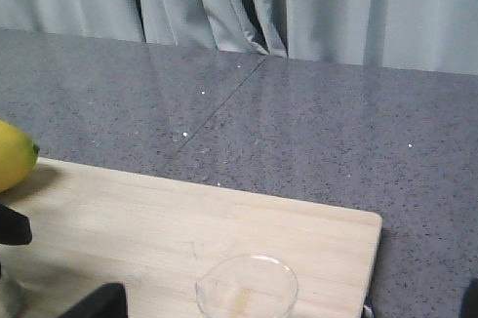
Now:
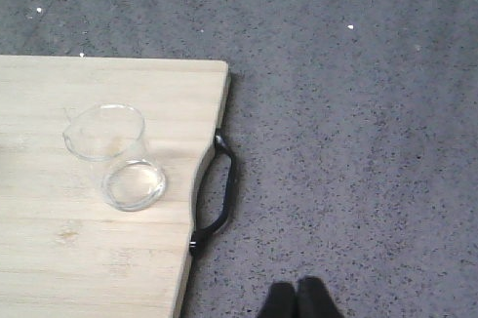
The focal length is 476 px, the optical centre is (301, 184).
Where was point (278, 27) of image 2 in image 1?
[436, 183]
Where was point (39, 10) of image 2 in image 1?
[185, 134]
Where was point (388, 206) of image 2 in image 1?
out of view
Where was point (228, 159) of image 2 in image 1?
out of view
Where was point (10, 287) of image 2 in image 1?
out of view
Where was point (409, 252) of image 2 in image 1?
out of view
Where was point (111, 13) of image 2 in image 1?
[256, 146]
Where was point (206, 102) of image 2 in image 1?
[355, 261]
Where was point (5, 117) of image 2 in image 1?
[128, 243]
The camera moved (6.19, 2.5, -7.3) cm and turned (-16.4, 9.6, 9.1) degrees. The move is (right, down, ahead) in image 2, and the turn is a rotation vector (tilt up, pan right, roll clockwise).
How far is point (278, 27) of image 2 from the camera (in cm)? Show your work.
Same point in image 1: (436, 183)
Lens distortion: small
Without the rotation = (436, 183) rotated by (16.4, -9.6, -9.1) degrees = (344, 30)
Parallax in x = 344 − 278 = 66 px
Pixels from centre = 344 − 301 = 43 px
Depth = (focal length × move right − pixels from centre × move ahead) ÷ parallax = (476 × 6.19 − 43 × (-7.3)) ÷ 66 = (2946.44 − (-313.9)) ÷ 66 = 3260.34 ÷ 66 = 49.4 cm
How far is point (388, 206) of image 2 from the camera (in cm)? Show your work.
Same point in image 1: out of view, so can't triangulate
Estimated depth ≈ 35.6 cm
